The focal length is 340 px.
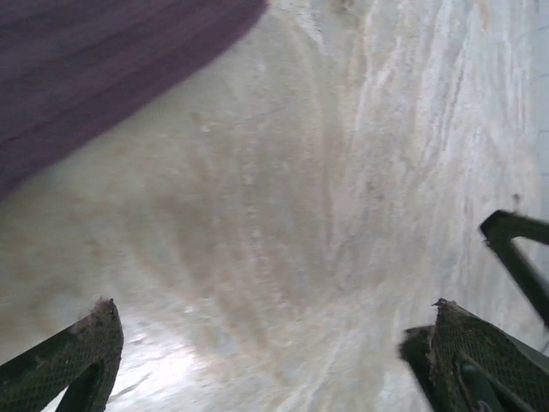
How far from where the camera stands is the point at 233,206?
0.150 meters

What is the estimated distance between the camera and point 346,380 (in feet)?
0.657

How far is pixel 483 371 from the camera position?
7.3cm

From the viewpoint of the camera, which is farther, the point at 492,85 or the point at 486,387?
the point at 492,85

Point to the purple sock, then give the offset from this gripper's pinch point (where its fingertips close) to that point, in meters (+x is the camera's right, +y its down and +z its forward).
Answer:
(103, 69), offset (-0.055, -0.076, 0.009)

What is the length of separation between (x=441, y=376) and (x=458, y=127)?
0.251 metres

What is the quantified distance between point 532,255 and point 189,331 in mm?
474

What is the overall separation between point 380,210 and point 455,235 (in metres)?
0.112

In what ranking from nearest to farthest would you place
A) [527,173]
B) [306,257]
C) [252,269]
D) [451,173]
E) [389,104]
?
[252,269] < [306,257] < [389,104] < [451,173] < [527,173]

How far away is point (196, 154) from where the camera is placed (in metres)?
0.138

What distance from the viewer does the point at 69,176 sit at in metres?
0.110

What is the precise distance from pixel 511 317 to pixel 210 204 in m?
0.403

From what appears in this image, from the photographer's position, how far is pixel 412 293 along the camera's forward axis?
245 mm

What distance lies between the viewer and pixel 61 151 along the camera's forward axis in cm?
10.8

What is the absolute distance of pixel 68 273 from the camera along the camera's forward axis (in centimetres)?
11.0

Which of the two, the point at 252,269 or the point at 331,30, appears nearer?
the point at 252,269

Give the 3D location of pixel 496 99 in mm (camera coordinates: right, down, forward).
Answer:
(229, -111, 342)

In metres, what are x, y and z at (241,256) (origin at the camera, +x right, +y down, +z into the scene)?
(-0.014, 0.022, 0.152)
